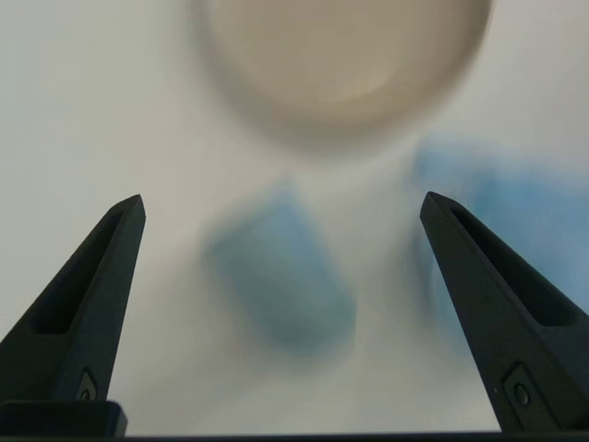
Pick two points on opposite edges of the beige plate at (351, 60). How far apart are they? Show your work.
Physical size ≈ 18.9 cm
Edges: (225, 61), (470, 61)
Size in the image = 470 - 225 = 245 px
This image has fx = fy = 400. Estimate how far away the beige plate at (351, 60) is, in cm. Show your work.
Distance = focal length · physical size / size in the image = 400 · 18.9 / 245 = 30.9 cm
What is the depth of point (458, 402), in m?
0.312
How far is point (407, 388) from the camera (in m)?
0.310
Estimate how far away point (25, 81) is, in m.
0.292
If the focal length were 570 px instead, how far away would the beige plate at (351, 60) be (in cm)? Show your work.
Distance = focal length · physical size / size in the image = 570 · 18.9 / 245 = 44.0 cm
